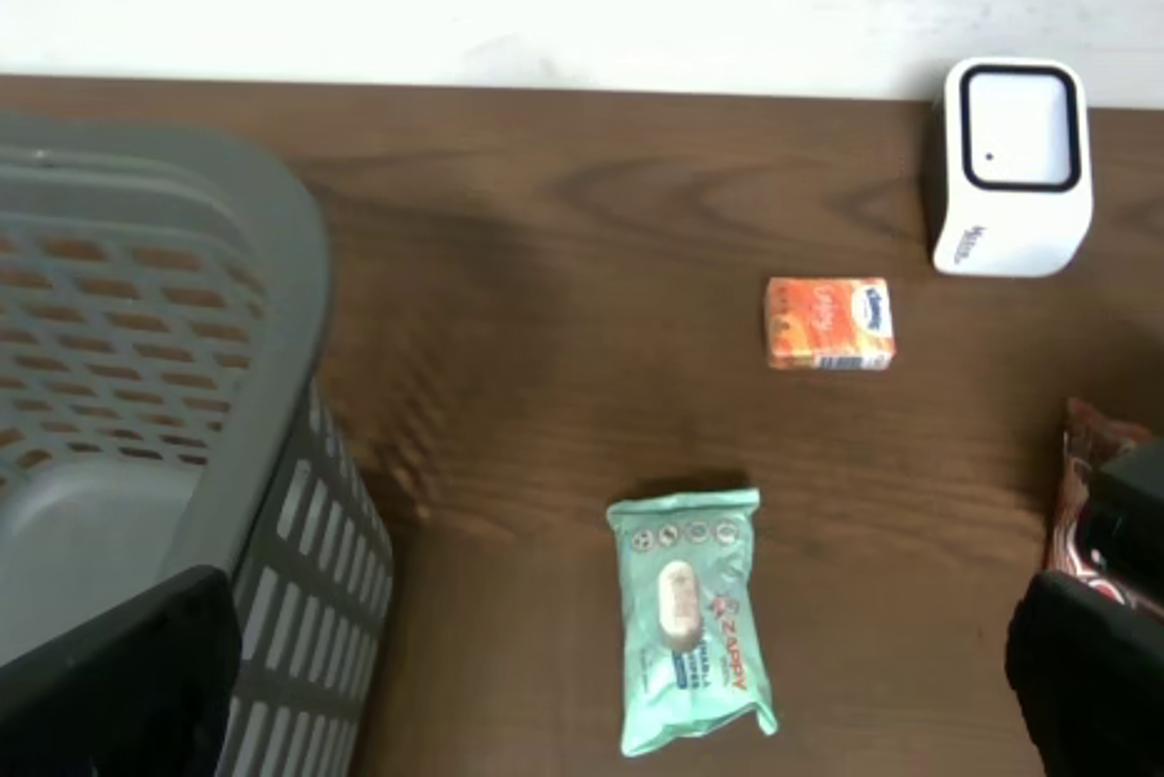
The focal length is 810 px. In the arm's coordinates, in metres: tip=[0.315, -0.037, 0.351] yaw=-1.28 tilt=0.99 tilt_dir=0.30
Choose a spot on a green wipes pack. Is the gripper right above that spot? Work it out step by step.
Green wipes pack: at (688, 538)
Where the gripper would land: (613, 764)
Error right in the picture ≈ 0.038 m
Error up in the picture ≈ 0.106 m
Picture right, in the arm's axes = (cos(yaw), sin(yaw)) = (cos(-1.28), sin(-1.28)) = (0.287, -0.958)
Picture up, in the arm's axes = (-sin(yaw), cos(yaw)) = (0.958, 0.287)
Move = error right × picture right + error up × picture up = 0.038 × (0.287, -0.958) + 0.106 × (0.958, 0.287) = (0.112, -0.006) m
New position = tip + move = (0.315, -0.037) + (0.112, -0.006) = (0.427, -0.043) m
Length of the move = √(0.112² + (-0.006)²) = 0.112 m
Lined up (within 0.02 m)? 0.112 ≥ 0.02, so no
